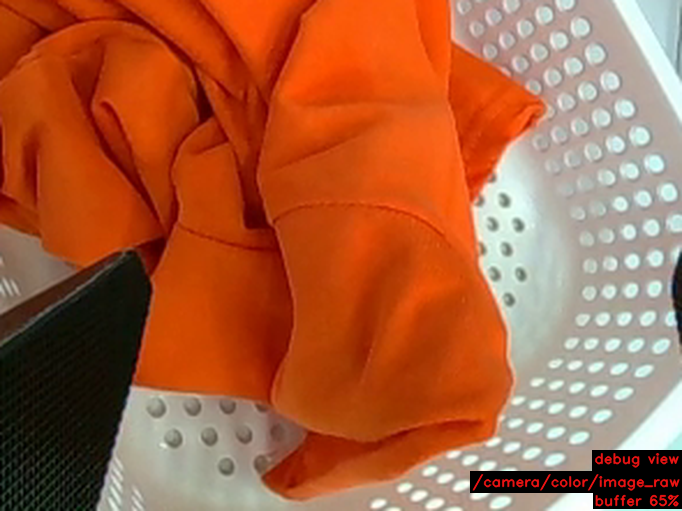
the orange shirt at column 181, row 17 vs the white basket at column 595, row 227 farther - The white basket.
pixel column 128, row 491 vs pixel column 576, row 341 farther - Pixel column 576, row 341.
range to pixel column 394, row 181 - 0.230 m.
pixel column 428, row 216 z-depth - 0.227 m.
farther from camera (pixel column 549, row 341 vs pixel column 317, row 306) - Pixel column 549, row 341.
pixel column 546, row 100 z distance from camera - 0.354 m.
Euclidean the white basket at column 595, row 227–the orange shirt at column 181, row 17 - 0.187 m.
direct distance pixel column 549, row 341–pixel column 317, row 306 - 0.168 m.
